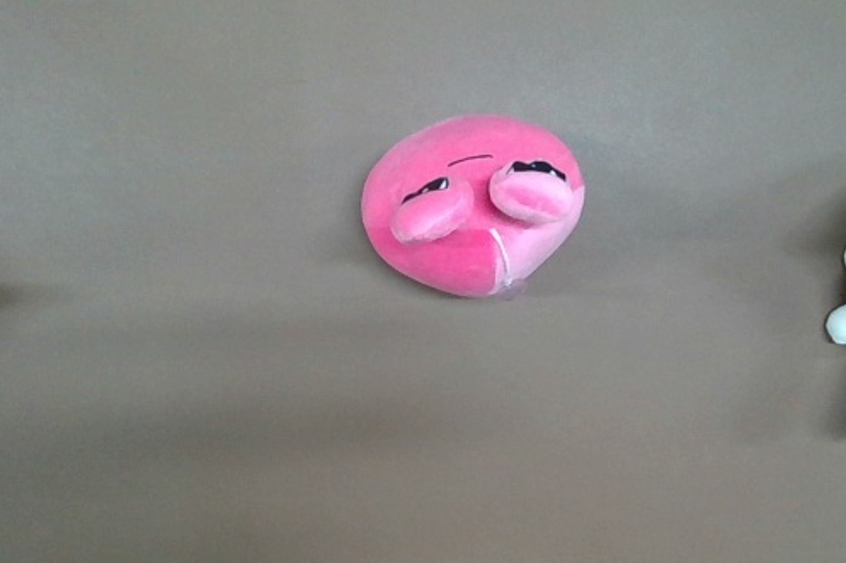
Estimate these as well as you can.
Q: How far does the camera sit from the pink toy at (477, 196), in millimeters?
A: Approx. 471 millimeters.
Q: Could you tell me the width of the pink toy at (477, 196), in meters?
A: Approx. 0.16 meters.
